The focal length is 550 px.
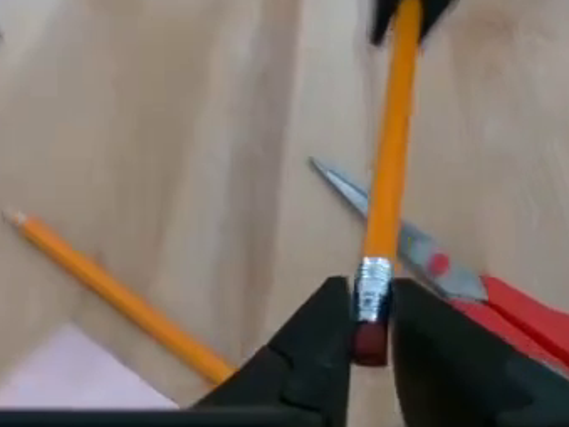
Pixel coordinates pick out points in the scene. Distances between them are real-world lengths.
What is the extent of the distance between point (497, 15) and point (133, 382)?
31.8 centimetres

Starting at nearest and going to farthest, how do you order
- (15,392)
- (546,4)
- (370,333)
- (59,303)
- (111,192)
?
(370,333), (15,392), (59,303), (111,192), (546,4)

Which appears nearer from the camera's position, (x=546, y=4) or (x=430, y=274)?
(x=430, y=274)

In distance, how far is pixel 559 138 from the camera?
0.941 ft

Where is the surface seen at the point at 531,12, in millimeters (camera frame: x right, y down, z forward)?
(170, -138, 360)

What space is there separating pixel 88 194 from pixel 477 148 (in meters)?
0.19

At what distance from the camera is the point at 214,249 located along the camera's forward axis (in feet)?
0.76

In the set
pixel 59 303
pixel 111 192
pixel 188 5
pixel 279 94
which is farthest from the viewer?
pixel 188 5

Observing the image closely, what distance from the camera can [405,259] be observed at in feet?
0.76

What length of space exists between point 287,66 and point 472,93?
0.11 meters

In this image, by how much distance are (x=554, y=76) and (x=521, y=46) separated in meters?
0.03

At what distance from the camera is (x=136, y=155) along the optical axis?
0.26 meters

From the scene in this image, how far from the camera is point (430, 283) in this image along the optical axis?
0.22 metres

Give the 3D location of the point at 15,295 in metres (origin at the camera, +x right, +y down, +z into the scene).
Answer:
(-0.102, 0.031, 0.212)

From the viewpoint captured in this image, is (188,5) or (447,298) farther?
(188,5)

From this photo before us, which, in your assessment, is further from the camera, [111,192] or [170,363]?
[111,192]

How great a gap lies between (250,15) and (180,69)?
0.215ft

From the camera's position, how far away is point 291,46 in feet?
1.04

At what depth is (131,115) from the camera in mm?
274

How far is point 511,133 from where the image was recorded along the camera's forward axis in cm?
28.7

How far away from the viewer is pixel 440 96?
0.984ft

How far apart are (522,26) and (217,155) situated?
9.10 inches

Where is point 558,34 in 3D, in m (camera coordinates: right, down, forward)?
(0.182, -0.119, 0.348)
